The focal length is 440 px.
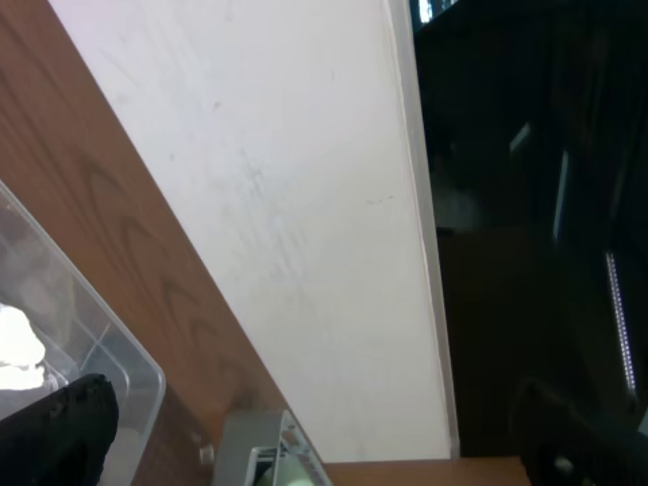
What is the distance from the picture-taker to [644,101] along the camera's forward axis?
55.4 centimetres

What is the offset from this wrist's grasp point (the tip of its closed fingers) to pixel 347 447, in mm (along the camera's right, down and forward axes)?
(67, 518, 1083)

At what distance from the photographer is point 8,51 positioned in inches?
16.46

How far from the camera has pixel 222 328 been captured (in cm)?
76.9

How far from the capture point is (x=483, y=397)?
3.268 ft

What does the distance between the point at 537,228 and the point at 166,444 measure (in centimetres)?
61.7

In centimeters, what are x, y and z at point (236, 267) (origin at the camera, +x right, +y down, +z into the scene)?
(-14.8, 4.3, 74.2)

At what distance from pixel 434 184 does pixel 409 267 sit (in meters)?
0.159

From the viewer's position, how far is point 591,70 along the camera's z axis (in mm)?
530

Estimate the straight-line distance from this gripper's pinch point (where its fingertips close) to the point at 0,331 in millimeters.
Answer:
336

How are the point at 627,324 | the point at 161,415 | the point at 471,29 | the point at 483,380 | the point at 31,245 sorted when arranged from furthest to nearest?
the point at 483,380, the point at 627,324, the point at 161,415, the point at 471,29, the point at 31,245

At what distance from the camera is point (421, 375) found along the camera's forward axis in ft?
3.086

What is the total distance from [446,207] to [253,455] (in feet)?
1.574

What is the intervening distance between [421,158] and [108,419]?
558mm

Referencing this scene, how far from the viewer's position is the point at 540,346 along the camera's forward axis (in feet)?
2.860

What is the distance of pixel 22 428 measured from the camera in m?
0.068

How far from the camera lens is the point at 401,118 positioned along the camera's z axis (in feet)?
1.846

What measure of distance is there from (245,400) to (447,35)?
0.682 m

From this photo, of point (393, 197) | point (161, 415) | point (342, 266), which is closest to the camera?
point (161, 415)

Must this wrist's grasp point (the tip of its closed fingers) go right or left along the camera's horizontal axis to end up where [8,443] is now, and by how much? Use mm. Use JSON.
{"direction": "left", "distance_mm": 44}

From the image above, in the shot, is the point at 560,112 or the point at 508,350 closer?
the point at 560,112

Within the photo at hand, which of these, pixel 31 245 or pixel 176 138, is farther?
pixel 176 138

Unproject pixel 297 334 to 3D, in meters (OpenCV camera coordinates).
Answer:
(-0.052, 0.178, 0.858)

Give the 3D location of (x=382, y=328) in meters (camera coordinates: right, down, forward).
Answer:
(0.111, 0.163, 0.837)

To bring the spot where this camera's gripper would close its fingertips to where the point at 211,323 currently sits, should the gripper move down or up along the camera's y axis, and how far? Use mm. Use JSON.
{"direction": "down", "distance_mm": 101}

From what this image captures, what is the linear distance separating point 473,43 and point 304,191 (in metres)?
0.283
